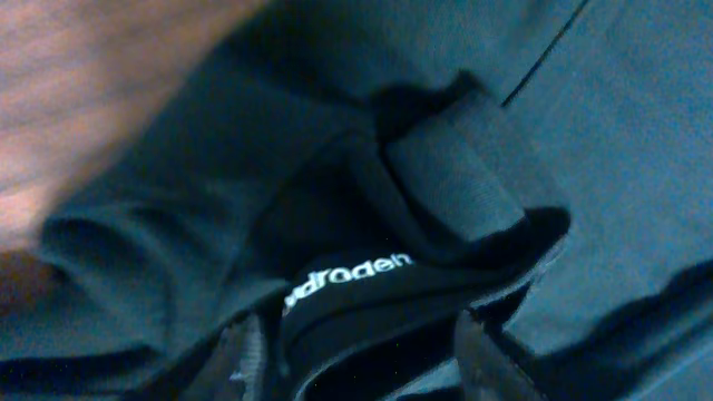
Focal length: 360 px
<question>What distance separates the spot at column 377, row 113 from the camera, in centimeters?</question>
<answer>It's about 12 centimeters away.</answer>
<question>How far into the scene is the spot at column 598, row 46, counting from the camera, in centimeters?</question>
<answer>12 centimeters from the camera.</answer>
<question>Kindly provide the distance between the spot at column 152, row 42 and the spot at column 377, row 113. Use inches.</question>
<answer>Roughly 3 inches in a straight line.</answer>
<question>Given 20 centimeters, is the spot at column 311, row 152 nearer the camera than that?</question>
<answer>Yes.</answer>
